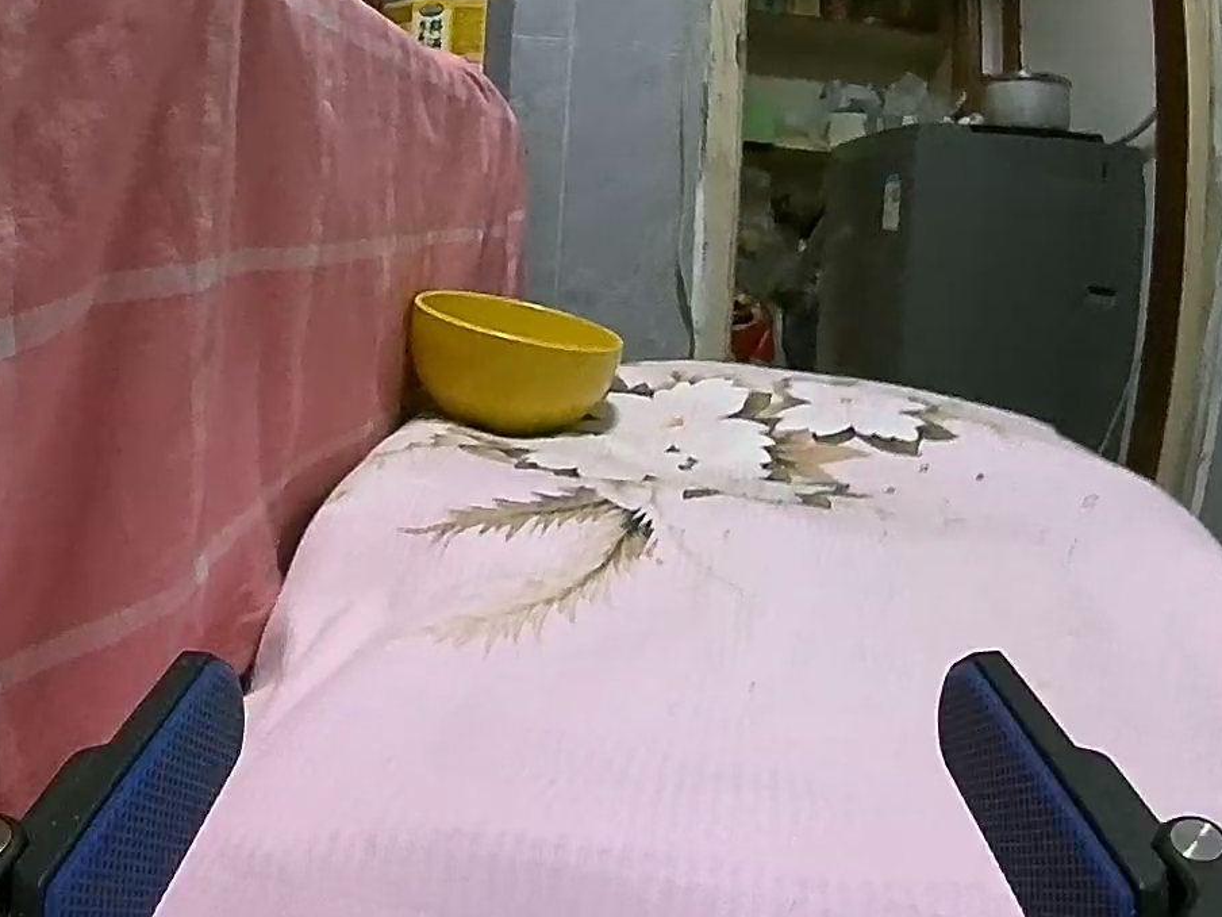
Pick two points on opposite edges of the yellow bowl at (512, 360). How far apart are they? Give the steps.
Actual size: about 12.6 cm
Edge pixels: (408, 341), (609, 392)
Apparent size = sqrt((609 - 408)^2 + (392 - 341)^2) = 207 px
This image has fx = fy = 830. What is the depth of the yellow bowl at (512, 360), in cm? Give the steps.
Depth = focal length * actual size / apparent size = 830 * 12.6 / 207 = 50.5 cm
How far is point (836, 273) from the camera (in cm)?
162.8
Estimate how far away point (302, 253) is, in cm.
33.6
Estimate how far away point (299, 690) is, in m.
0.24
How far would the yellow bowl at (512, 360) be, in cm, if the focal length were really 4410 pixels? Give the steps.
Depth = focal length * actual size / apparent size = 4410 * 12.6 / 207 = 268.4 cm
